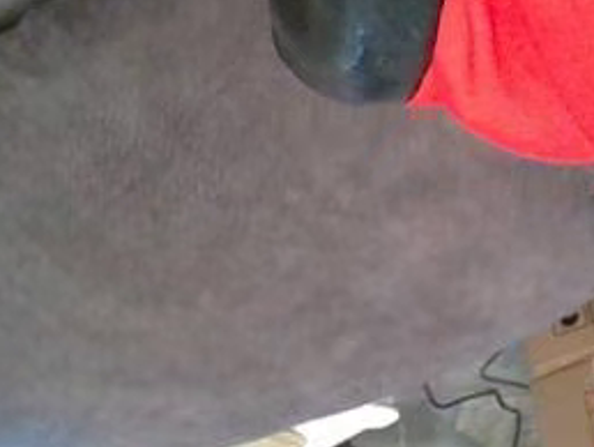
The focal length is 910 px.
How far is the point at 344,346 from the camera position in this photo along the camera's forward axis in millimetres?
460

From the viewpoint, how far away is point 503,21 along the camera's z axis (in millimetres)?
66

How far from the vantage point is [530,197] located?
400 millimetres

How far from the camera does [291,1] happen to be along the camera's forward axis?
0.08 meters

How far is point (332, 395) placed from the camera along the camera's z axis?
19.78 inches

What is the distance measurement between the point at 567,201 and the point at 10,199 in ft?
0.85

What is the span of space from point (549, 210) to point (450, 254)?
0.05m

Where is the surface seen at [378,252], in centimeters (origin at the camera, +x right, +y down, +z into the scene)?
(3.8, 1.3, 41.3)

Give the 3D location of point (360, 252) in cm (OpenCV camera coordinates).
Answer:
(2.9, 1.3, 41.4)

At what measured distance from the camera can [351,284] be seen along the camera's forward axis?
0.43 meters

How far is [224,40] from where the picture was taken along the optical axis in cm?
38.6

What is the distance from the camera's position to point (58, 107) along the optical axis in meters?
0.43

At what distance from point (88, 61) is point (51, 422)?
0.22 metres

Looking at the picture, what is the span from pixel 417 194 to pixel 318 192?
0.04 m

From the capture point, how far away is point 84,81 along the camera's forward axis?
0.42 metres

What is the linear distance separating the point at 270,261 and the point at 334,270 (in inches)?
1.15

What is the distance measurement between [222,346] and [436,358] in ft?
0.36

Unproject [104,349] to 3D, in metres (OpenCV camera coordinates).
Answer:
(-0.092, 0.061, 0.478)
